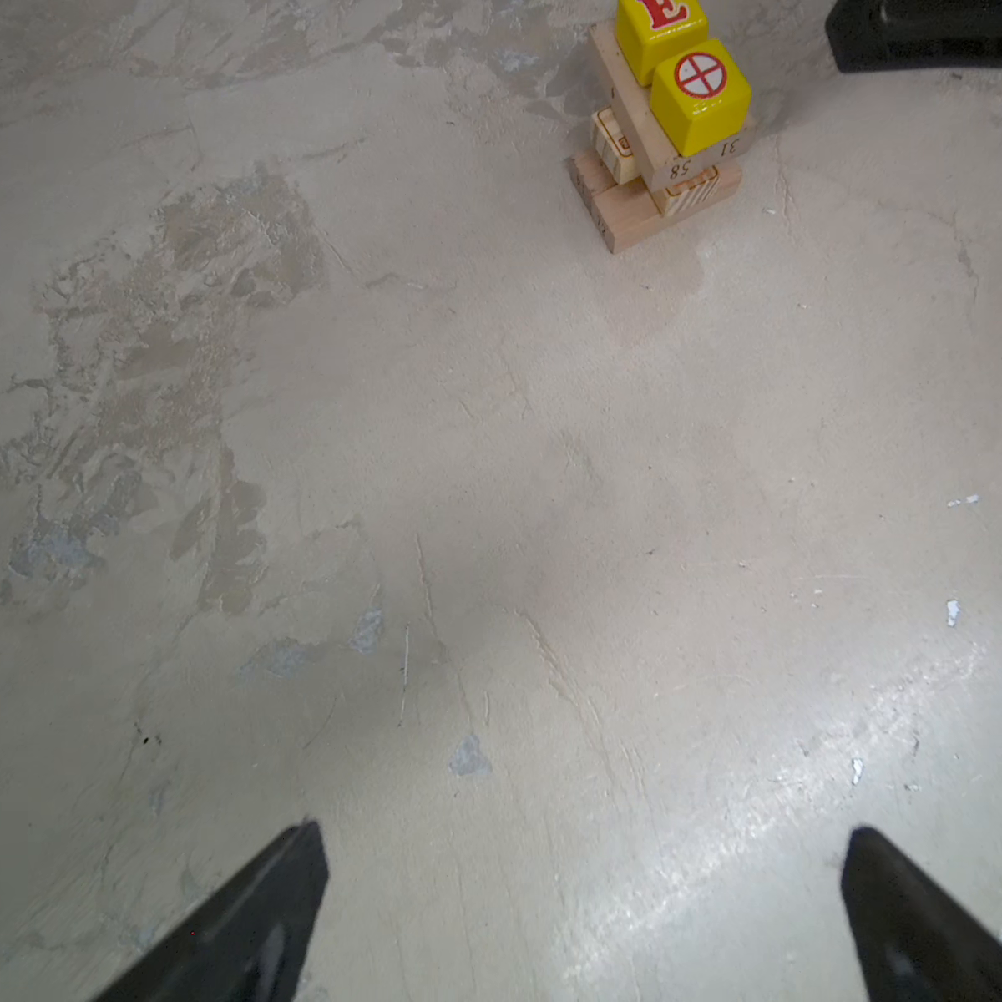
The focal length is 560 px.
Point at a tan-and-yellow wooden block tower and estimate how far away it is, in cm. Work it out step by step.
Location: (674, 127)
Endpoints: (592, 138), (737, 68)
Apparent size = √((737 − 592)² + (138 − 68)²) = 161 px
Actual size ≈ 6.9 cm
Distance = focal length × actual size ÷ apparent size = 560 × 6.9 ÷ 161 = 24.0 cm
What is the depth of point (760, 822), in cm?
24.0
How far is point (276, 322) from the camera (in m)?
0.286
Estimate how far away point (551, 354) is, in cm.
28.3
